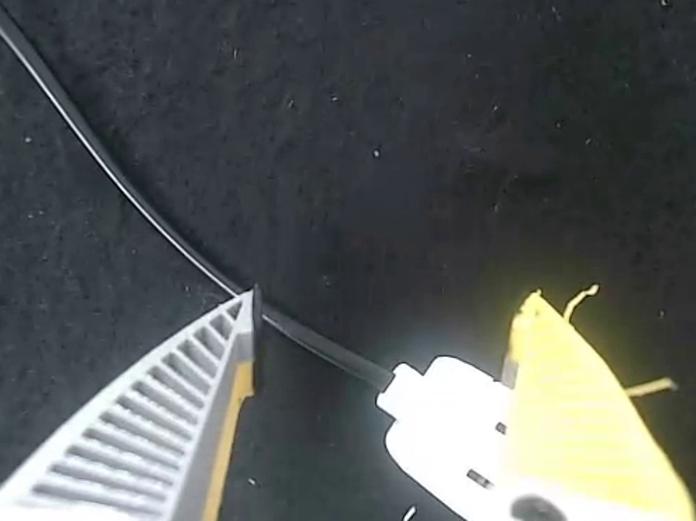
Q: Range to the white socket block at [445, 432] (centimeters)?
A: 14.3
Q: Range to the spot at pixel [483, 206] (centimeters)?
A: 16.2
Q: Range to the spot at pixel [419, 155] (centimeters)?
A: 15.9
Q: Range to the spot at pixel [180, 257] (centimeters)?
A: 15.0
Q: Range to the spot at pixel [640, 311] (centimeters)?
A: 16.7
